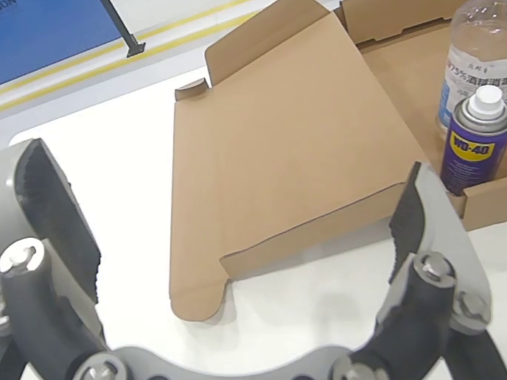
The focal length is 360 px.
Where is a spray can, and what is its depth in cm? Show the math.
Pixel: (484, 119)
Endpoints: (448, 130), (504, 150)
Apparent span = sqrt((504 - 448)^2 + (150 - 130)^2) = 59 px
True span ≈ 4.3 cm
Depth = focal length * true span / apparent span = 360 * 4.3 / 59 = 26.2 cm
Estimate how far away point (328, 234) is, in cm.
28.1
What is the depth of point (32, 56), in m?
2.60
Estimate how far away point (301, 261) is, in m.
0.34
